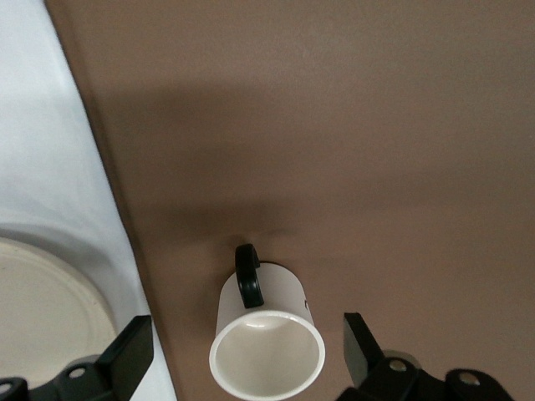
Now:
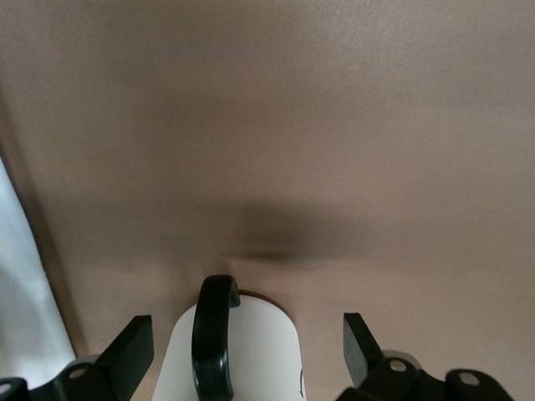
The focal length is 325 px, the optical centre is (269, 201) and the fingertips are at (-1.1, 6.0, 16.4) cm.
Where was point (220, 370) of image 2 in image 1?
[255, 289]
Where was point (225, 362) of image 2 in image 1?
[257, 285]
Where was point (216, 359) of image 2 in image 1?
[251, 283]
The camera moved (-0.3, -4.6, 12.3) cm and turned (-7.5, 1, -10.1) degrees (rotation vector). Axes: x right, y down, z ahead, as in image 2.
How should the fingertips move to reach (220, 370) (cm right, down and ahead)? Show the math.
In image 1: (255, 289)
Lens distortion: small
Corrected for the turn = (255, 289) rotated by (7.5, -1, 10.1) degrees = (239, 241)
Shift in y = 241 - 370 = -129 px
Pixels from centre = 241 - 201 = 40 px
Depth = (focal length × move down - pixels from centre × move ahead) / shift = (325 × (-4.6) - 40 × 12.3) / (-129) = (-1495 - 492) / (-129) = -1987 / (-129) = 15.4 cm
Right of the camera = (x - centre x) × depth / focal length = (220 - 269) × 15.4 / 325 = -2.3 cm
Down from the camera = (y - centre y) × depth / focal length = (370 - 201) × 15.4 / 325 = 8.0 cm
Offset = (right, down, depth) - fingertips = (-2.3, 8.0, 15.4) - (-1.1, 6.0, 16.4) = (-1.2, 2.0, -1.0) cm
Between the fingers? no
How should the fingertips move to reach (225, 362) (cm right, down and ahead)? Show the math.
In image 1: (257, 285)
Lens distortion: small
Corrected for the turn = (257, 285) rotated by (7.5, -1, 10.1) degrees = (241, 237)
Shift in y = 237 - 362 = -125 px
Pixels from centre = 237 - 201 = 36 px
Depth = (focal length × move down - pixels from centre × move ahead) / shift = (325 × (-4.6) - 36 × 12.3) / (-125) = (-1495 - 442.8) / (-125) = -1937.8 / (-125) = 15.5 cm
Right of the camera = (x - centre x) × depth / focal length = (225 - 269) × 15.5 / 325 = -2.1 cm
Down from the camera = (y - centre y) × depth / focal length = (362 - 201) × 15.5 / 325 = 7.7 cm
Offset = (right, down, depth) - fingertips = (-2.1, 7.7, 15.5) - (-1.1, 6.0, 16.4) = (-1.0, 1.7, -0.9) cm
Between the fingers? maybe
